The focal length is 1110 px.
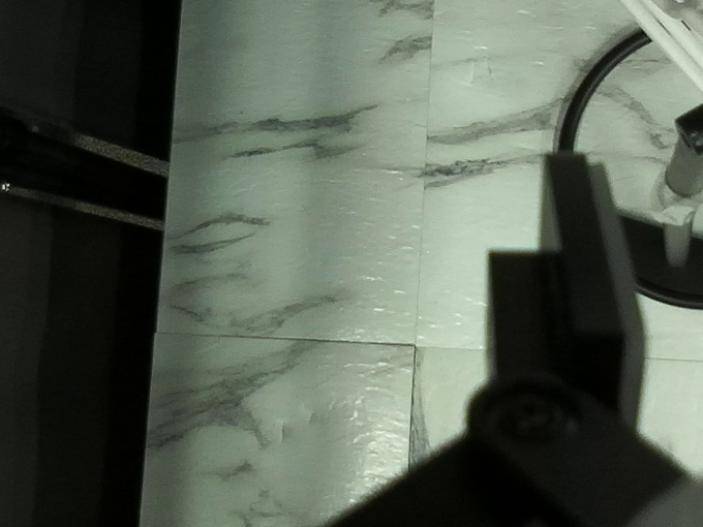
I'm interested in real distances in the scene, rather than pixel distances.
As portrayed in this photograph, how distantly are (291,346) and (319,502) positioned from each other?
0.087 meters

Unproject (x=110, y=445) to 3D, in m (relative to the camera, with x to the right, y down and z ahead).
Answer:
(-0.170, 0.129, 0.834)

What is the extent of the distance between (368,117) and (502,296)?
0.524 meters

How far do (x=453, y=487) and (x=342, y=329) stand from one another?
0.534 m

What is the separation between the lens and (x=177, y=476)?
2.162 feet

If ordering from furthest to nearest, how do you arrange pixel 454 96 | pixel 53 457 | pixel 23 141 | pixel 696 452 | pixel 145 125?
pixel 145 125
pixel 53 457
pixel 23 141
pixel 454 96
pixel 696 452

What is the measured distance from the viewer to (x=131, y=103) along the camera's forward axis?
0.846 meters

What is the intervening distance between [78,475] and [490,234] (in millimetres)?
360

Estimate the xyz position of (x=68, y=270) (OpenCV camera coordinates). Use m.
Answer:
(-0.191, 0.004, 0.798)

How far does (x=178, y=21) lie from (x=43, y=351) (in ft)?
0.767

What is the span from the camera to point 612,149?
608mm

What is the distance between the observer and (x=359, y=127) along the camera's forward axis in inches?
25.54

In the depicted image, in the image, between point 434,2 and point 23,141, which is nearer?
point 434,2

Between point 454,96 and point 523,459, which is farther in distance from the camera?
point 454,96

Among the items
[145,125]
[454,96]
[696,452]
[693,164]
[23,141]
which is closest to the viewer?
[693,164]

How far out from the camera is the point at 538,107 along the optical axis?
62.1 centimetres

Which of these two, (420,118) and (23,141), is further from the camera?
(23,141)

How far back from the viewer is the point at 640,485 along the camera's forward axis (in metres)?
0.097

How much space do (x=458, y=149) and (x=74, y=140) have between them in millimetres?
282

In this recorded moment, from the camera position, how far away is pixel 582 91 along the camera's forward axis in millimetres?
612

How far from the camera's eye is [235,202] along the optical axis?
26.18 inches

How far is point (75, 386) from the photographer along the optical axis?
0.805 metres

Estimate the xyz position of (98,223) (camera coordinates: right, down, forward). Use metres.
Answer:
(-0.179, -0.029, 0.833)
